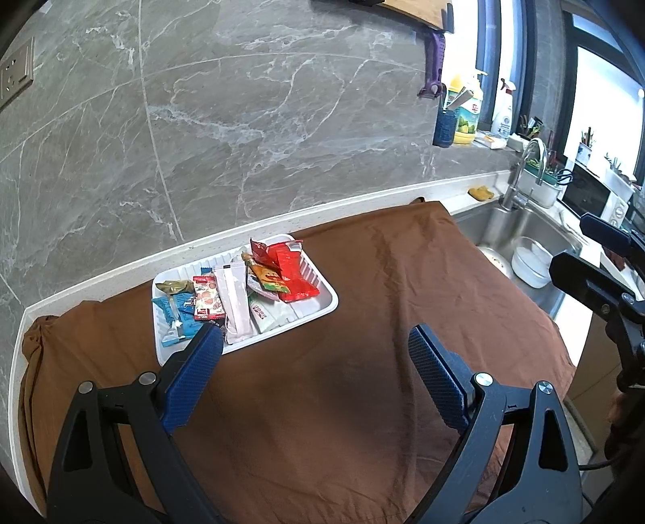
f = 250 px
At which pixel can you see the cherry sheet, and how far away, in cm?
No cherry sheet in view.
Is there a white tray in this image? Yes or no?
Yes.
Give me the depth of point column 420, row 400.
Approximately 31.0 cm.
